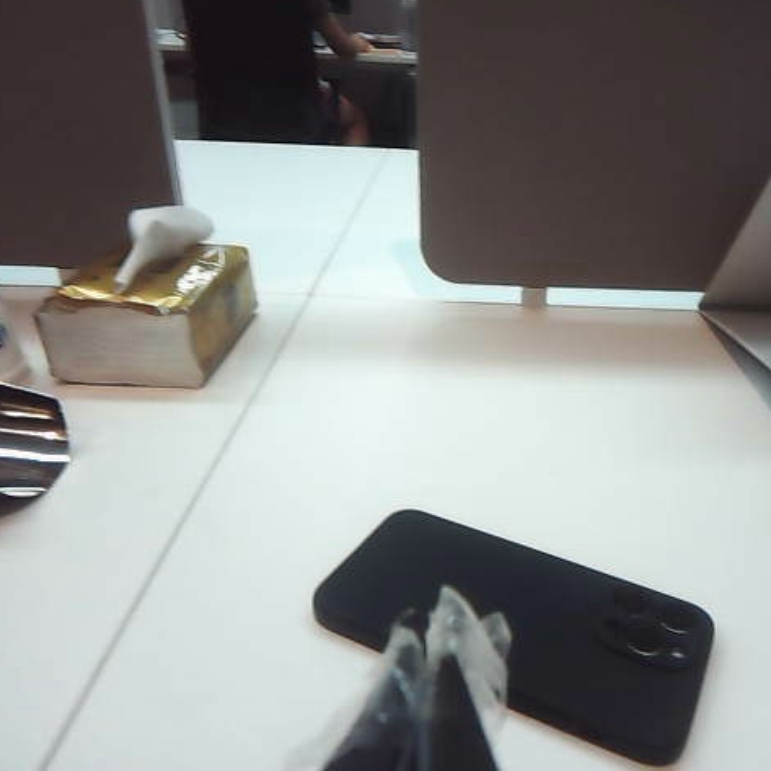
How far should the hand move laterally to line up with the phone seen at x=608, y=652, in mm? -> 53 millimetres right
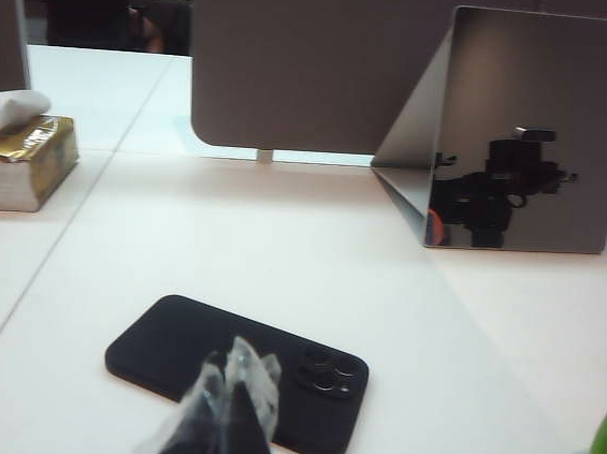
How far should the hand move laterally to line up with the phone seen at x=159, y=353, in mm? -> 66 millimetres left
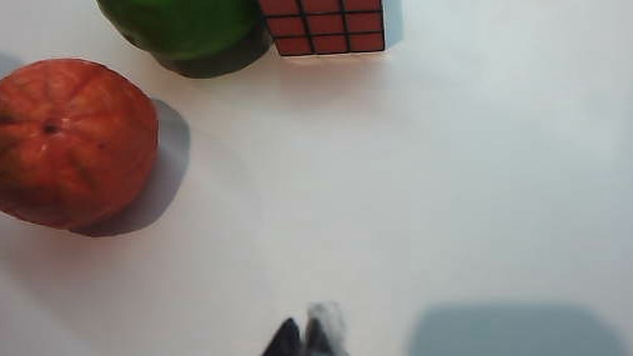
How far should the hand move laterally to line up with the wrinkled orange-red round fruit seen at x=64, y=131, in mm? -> 108 millimetres left
